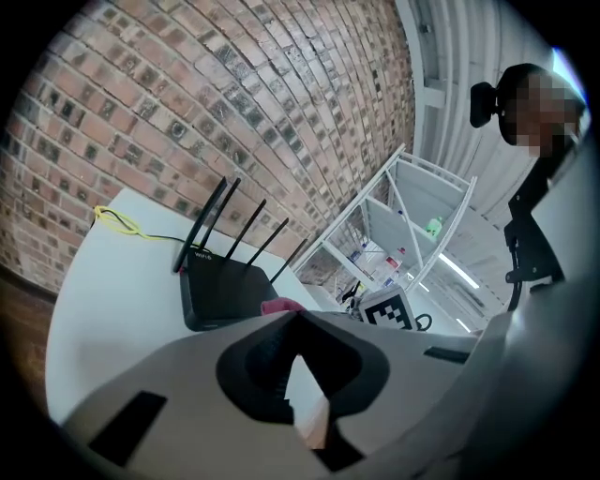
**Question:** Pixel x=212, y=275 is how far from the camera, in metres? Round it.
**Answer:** 0.27 m.

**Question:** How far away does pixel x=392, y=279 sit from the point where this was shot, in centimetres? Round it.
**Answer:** 106 cm.

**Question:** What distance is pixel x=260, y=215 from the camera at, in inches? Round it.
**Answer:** 24 in.

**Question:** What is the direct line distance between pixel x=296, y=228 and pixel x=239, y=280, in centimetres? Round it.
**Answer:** 52 cm.

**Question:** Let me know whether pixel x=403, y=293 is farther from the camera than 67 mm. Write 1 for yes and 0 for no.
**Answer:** 1

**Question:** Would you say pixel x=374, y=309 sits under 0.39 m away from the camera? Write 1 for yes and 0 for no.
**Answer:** 1

